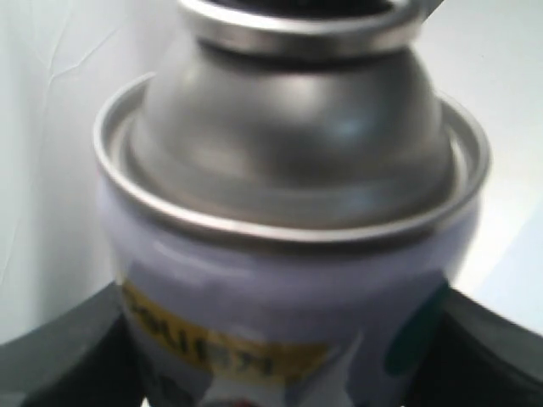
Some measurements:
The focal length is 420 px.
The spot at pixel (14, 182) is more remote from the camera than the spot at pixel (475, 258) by 280 mm.
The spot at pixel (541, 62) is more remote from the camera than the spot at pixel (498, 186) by 57 mm.
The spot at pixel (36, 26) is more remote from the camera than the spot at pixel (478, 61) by 98 mm.
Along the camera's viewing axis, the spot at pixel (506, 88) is 415 mm out.
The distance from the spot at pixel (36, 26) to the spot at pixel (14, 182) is 219 mm.
